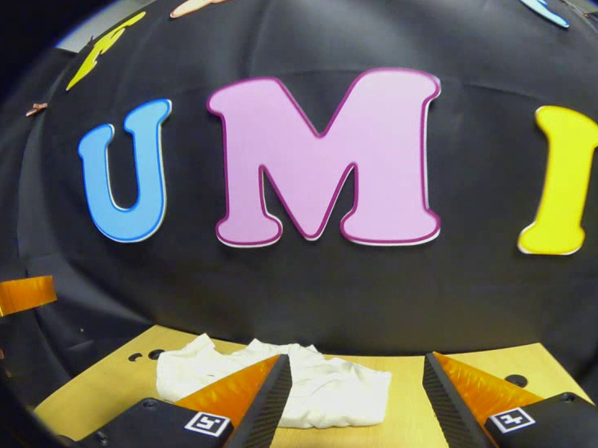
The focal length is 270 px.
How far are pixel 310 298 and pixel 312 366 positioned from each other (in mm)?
180

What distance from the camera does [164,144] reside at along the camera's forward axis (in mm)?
448

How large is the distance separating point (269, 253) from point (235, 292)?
0.456 ft

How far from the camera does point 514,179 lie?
309mm

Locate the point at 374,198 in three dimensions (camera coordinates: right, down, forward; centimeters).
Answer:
(11.0, -4.4, 37.6)

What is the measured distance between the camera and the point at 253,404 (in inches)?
3.27

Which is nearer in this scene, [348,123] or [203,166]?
[348,123]

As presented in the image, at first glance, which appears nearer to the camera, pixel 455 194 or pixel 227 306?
pixel 455 194

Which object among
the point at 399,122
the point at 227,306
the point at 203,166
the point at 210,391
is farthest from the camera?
the point at 227,306

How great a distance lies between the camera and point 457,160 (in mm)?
332

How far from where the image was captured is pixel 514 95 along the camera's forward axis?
0.888 ft

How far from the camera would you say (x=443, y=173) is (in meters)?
0.342

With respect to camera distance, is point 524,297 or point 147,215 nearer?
point 524,297

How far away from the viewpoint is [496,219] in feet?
1.093

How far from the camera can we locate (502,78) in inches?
10.56

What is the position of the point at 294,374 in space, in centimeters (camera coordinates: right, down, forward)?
(-2.2, 34.4, 45.8)

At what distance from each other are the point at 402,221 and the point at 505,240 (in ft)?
0.620

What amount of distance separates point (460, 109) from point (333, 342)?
0.552 m

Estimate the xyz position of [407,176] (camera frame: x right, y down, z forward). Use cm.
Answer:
(15.5, -8.1, 35.5)

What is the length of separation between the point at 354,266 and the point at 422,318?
0.182m

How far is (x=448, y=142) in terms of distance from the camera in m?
0.329

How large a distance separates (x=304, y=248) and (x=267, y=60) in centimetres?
37.3

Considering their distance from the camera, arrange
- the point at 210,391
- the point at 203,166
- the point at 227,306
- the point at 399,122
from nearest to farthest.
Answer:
the point at 210,391, the point at 399,122, the point at 203,166, the point at 227,306
